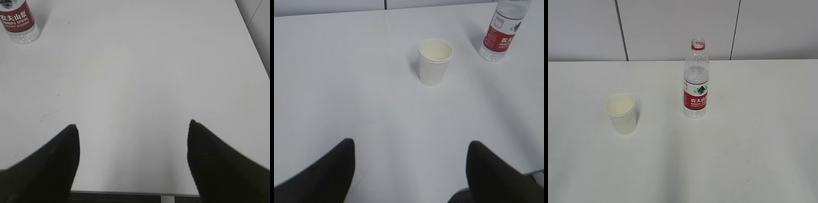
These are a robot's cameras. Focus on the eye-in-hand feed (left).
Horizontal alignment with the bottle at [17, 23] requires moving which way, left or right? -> Left.
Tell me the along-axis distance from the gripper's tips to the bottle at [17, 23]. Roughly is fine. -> 0.33 m.
